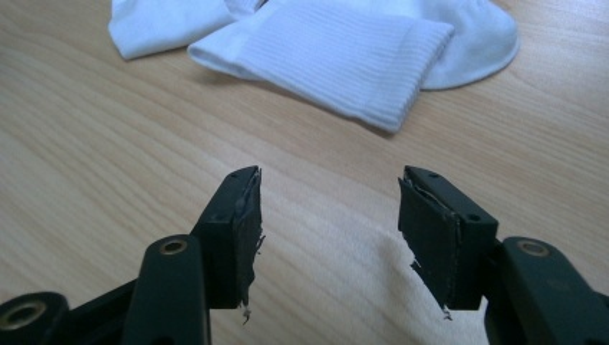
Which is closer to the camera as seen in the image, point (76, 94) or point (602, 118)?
point (602, 118)

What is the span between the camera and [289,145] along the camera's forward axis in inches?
6.47

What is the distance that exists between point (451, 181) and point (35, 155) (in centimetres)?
23.6

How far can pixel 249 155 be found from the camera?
165mm

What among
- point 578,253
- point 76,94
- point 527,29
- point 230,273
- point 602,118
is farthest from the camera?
point 76,94

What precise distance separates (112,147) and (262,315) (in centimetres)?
13.1

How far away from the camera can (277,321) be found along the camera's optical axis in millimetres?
126

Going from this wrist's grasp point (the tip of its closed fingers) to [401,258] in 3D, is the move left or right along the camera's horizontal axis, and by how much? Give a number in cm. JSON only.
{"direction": "right", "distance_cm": 3.2}

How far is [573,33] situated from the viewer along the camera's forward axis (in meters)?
0.172

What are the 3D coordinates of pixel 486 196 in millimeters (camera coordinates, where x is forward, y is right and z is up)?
(137, 81, -11)

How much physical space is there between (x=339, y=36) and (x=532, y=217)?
5.34 inches

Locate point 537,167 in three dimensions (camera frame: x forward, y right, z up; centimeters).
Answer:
(14.0, 10.6, 0.2)

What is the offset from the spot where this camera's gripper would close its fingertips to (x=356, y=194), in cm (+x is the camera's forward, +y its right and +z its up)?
(3.4, 1.6, -0.4)

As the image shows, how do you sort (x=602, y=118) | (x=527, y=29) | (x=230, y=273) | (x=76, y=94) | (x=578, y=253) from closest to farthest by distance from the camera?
(x=230, y=273), (x=578, y=253), (x=602, y=118), (x=527, y=29), (x=76, y=94)

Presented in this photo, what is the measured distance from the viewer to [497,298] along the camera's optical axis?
68 millimetres

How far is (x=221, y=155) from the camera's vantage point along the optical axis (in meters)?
0.168

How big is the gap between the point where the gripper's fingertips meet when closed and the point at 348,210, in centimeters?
3.5

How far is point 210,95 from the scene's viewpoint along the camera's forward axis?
0.190 m

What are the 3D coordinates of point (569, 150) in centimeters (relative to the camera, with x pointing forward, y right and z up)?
(14.2, 12.2, 1.0)

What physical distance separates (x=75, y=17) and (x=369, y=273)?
29.7cm

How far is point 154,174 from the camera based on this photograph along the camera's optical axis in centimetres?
16.8

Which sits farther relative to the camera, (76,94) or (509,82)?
(76,94)

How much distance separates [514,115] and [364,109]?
0.074 metres

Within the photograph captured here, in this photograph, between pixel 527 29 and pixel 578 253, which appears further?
pixel 527 29

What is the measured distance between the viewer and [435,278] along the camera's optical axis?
8.1 centimetres

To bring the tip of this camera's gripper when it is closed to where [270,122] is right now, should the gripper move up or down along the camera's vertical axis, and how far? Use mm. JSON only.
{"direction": "up", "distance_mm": 34}

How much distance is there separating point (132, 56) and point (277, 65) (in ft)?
0.360
